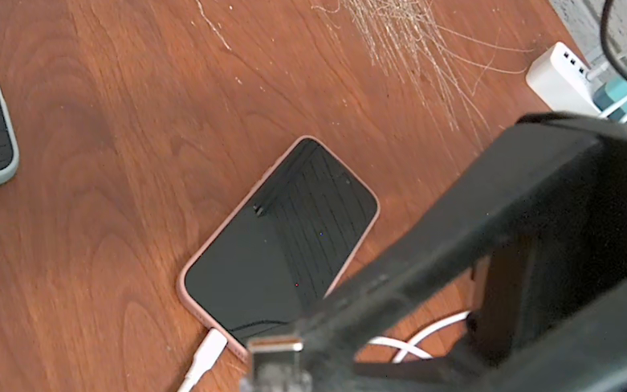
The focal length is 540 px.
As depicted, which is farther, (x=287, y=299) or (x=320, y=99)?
(x=320, y=99)

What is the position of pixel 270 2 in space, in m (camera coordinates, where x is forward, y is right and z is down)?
(0.431, -0.036, -0.143)

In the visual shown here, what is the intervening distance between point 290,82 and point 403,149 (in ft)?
0.34

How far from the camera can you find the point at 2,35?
301 millimetres

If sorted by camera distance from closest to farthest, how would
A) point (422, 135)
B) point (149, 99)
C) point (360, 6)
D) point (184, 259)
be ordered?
point (184, 259) → point (149, 99) → point (422, 135) → point (360, 6)

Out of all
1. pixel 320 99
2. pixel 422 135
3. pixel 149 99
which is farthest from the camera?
pixel 422 135

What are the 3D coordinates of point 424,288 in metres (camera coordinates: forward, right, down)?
(0.097, 0.019, 0.016)

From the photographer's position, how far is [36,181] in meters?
0.28

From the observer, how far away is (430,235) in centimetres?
10.1

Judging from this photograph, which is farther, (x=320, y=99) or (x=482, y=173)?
(x=320, y=99)

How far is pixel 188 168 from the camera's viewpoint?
0.33m

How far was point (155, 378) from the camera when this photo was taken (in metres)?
0.26

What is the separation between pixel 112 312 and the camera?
26.5 cm

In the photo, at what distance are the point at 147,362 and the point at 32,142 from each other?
12.7 centimetres

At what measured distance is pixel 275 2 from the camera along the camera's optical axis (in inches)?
17.06

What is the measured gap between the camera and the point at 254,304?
29.9cm

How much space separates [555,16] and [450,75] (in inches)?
10.23

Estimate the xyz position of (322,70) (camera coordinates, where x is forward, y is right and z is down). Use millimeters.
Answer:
(424, 5, -91)

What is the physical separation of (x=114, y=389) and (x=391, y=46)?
35.1cm

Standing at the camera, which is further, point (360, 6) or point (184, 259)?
point (360, 6)

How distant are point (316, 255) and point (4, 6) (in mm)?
232

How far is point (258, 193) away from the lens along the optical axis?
33.3 cm

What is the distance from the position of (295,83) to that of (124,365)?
0.749 ft
